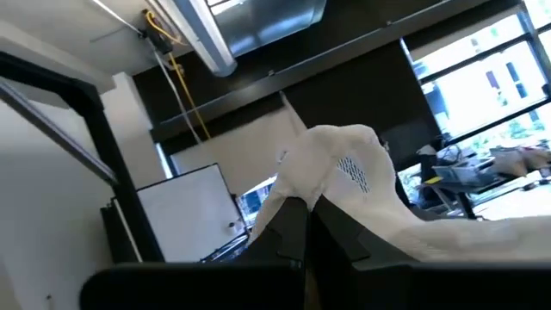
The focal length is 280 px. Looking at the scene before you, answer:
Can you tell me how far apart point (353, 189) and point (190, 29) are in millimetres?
1444

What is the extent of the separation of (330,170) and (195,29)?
145.6cm

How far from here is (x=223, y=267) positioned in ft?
0.114

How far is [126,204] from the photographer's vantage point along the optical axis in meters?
0.517

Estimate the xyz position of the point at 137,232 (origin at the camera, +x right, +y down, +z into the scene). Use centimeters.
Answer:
(-26.7, 14.5, 52.8)

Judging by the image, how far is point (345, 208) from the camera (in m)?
0.111

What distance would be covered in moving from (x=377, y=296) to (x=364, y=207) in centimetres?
7.4

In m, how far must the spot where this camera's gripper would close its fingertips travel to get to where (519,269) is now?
0.077

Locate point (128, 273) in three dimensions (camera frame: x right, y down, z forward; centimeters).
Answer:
(-1.9, 1.5, 3.5)

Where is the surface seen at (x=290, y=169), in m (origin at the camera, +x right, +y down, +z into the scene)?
(0.005, 0.005, 0.099)

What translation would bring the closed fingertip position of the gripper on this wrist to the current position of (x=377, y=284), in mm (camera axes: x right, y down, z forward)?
(6, 3, -64)

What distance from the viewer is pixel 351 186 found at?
0.372 feet

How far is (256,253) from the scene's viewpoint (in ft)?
0.200

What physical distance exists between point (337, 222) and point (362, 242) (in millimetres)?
13

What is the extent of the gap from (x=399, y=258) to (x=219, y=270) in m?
0.041

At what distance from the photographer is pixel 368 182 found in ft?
0.389

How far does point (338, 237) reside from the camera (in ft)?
0.226

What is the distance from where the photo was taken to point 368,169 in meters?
0.118

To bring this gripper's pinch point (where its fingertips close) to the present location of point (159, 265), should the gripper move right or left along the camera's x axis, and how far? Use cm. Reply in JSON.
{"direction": "left", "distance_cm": 2.6}

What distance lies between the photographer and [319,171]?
0.099 metres

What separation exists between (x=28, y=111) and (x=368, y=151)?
16.94 inches
